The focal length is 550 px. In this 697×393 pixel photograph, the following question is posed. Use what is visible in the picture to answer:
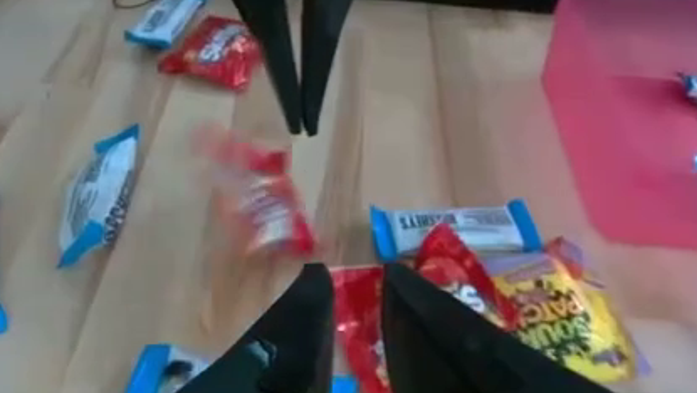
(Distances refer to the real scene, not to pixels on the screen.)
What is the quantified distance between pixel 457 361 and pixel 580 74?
0.32 meters

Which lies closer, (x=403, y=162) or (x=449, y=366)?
(x=449, y=366)

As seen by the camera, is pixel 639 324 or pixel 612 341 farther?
pixel 639 324

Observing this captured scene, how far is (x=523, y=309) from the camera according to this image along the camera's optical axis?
26.2 cm

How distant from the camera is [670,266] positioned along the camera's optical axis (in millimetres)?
310

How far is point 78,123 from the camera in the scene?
334 millimetres

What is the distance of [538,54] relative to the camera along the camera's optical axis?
442 millimetres

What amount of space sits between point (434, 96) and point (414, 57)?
48 mm

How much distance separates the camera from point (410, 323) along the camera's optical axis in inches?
3.32

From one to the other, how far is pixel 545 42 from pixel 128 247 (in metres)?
0.36

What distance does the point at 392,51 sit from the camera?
1.391ft

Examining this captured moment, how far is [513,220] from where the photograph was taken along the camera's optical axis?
308 mm

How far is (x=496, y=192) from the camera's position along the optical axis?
334mm

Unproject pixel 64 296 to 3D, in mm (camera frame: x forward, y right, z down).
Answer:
(254, -137, 48)

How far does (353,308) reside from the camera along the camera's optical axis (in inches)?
10.36

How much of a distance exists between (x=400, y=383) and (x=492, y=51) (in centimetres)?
39.2

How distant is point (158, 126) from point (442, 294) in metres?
0.29

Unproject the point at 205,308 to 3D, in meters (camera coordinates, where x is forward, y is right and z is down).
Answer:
(0.260, -0.069, 0.054)

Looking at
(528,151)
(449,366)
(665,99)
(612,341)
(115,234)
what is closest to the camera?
(449,366)

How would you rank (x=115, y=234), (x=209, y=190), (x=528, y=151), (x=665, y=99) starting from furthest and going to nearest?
(x=665, y=99), (x=528, y=151), (x=209, y=190), (x=115, y=234)

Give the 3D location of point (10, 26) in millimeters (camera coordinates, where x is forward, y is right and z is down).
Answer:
(397, -257, -130)
